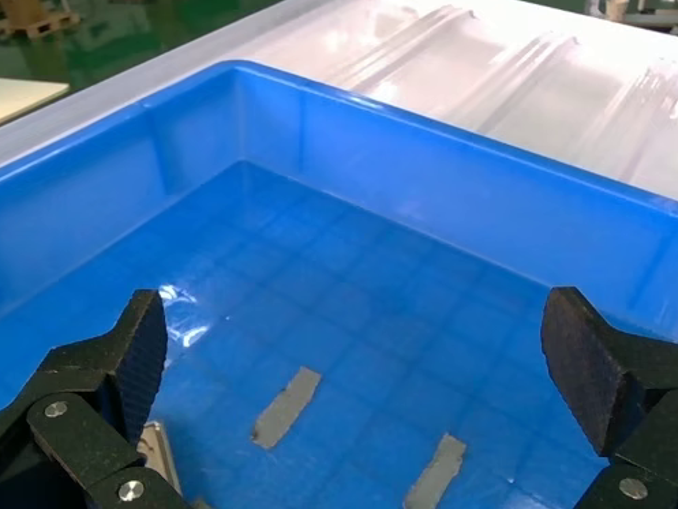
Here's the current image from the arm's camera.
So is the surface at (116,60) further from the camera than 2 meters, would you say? yes
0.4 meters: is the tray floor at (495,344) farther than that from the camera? no
